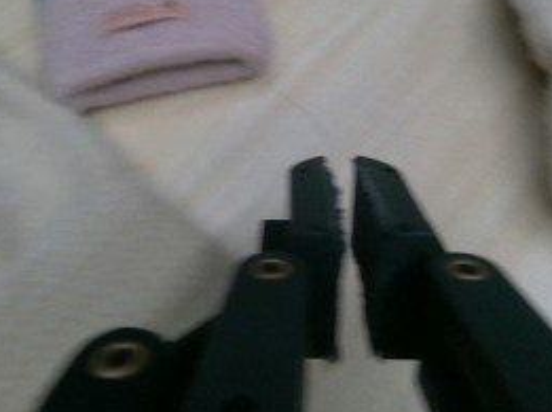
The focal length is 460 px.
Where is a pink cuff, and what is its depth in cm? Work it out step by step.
Location: (155, 28)
Edge pixels: (43, 47), (259, 5)
Size in pixels = sqrt((259 - 43)^2 + (47 - 5)^2) = 220 px
Actual size: about 7.7 cm
Depth = focal length * actual size / size in pixels = 460 * 7.7 / 220 = 16.1 cm
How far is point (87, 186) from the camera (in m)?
0.15
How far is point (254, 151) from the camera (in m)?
0.16
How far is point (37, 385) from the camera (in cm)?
12.4
